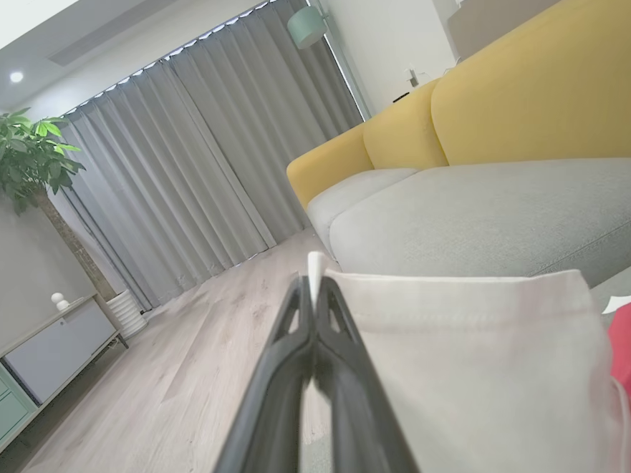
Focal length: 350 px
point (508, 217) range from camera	0.6 meters.
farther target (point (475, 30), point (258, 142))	Point (258, 142).
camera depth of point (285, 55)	3.3 meters.
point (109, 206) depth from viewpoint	3.4 meters.
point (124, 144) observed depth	3.3 meters.
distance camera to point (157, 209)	3.4 meters.
